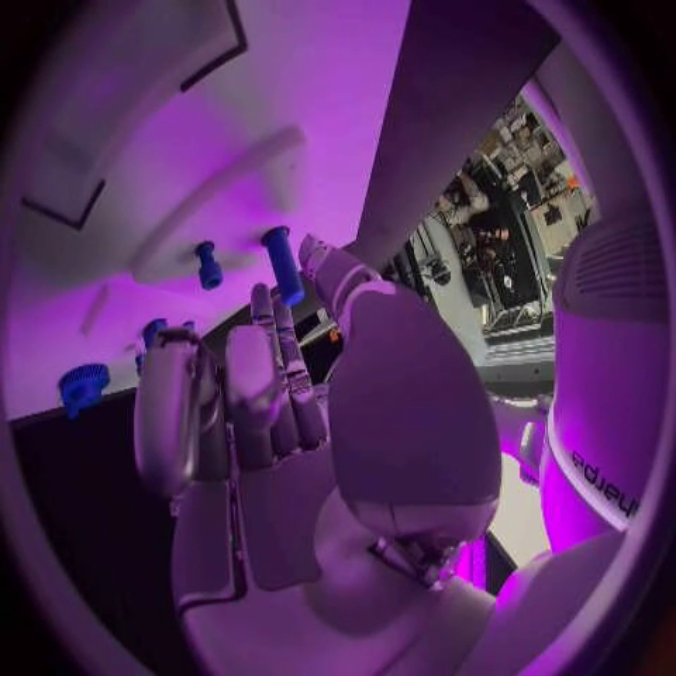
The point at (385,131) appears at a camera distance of 3.6 in.
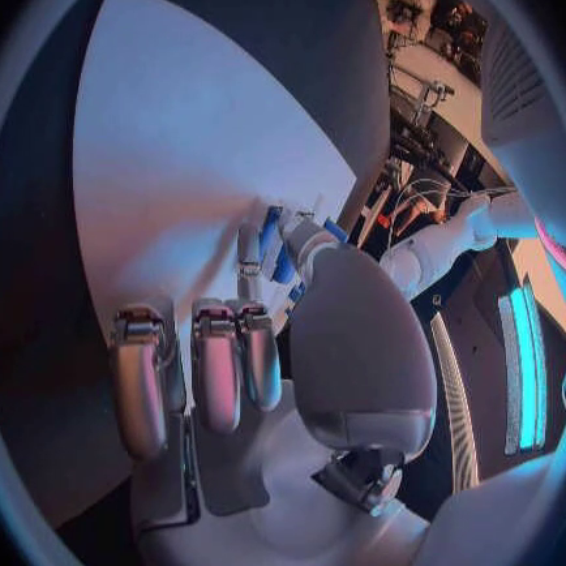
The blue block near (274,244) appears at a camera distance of 6.3 in.
